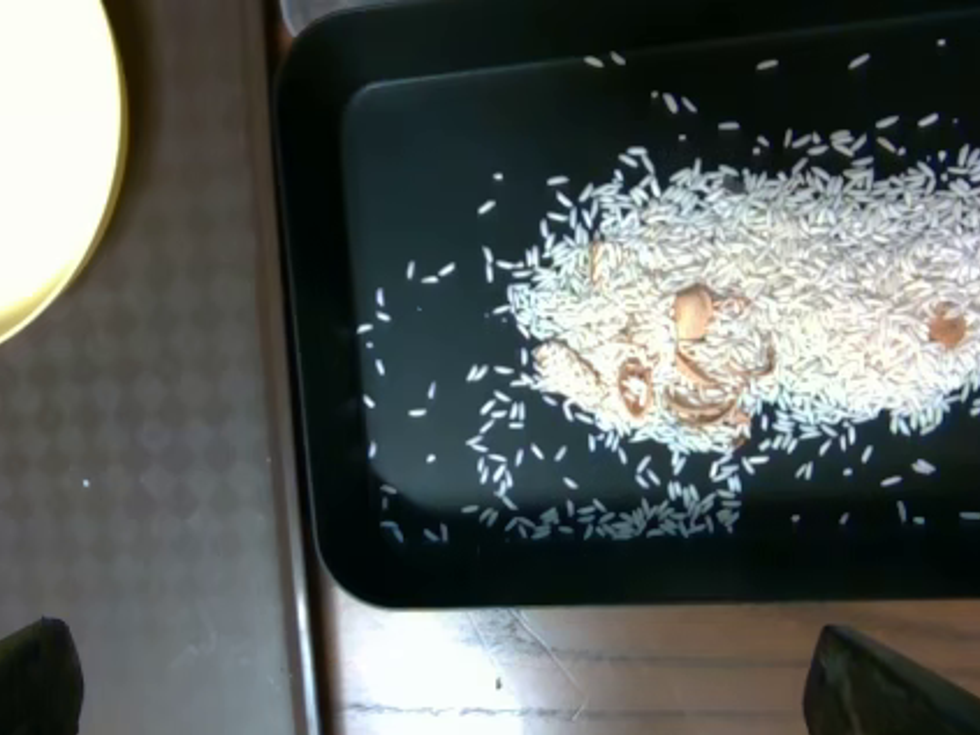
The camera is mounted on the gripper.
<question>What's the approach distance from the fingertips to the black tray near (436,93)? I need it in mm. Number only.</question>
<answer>210</answer>
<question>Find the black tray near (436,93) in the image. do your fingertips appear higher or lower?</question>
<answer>lower</answer>
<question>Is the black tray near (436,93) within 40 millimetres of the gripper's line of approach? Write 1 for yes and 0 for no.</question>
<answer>0</answer>
